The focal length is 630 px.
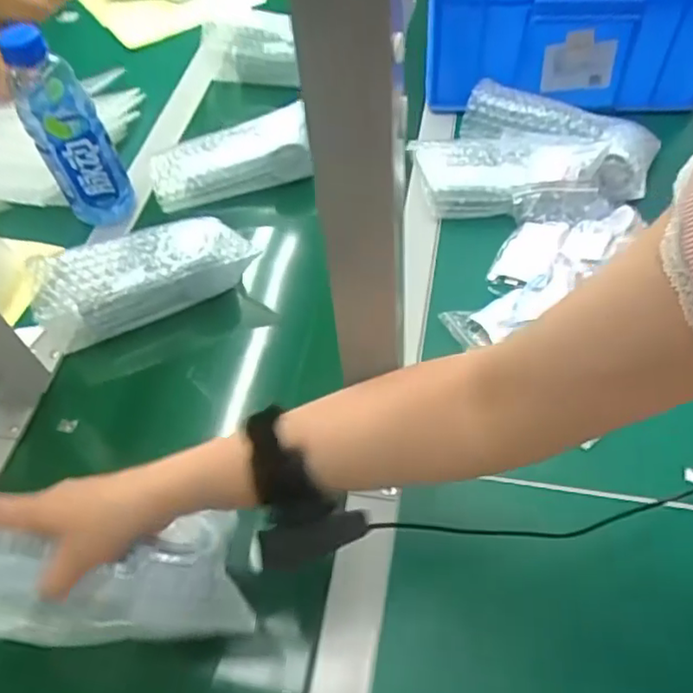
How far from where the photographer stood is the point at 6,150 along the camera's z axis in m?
0.729

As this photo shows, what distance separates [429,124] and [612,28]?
229mm

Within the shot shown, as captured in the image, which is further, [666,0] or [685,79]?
[685,79]

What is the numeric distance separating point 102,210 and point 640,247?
0.596m

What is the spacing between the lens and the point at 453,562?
1.598ft

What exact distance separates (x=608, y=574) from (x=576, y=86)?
58.4 centimetres

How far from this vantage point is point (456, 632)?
1.551 ft

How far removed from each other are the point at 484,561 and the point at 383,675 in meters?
0.112

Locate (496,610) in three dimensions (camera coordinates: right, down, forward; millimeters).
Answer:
(113, 199, 474)

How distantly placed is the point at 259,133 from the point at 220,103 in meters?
0.233

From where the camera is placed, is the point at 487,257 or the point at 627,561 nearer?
the point at 627,561

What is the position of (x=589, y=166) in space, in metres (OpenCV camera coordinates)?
(0.246, -0.182, 0.634)

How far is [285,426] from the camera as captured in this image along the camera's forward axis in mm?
377

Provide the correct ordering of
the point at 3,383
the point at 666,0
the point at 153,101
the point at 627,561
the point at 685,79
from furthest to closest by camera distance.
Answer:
the point at 153,101 → the point at 685,79 → the point at 666,0 → the point at 3,383 → the point at 627,561

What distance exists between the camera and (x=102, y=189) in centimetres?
67.3

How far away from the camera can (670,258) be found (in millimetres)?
230

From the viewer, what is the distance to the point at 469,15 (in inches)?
28.09

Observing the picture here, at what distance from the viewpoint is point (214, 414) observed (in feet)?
2.348

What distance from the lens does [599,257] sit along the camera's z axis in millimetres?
597

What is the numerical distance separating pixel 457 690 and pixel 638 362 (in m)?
0.319

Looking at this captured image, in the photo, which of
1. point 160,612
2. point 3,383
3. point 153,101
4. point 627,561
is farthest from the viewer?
point 153,101

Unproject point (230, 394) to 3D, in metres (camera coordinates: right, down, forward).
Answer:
(-0.132, 0.054, 0.715)

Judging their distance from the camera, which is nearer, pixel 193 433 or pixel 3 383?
pixel 3 383
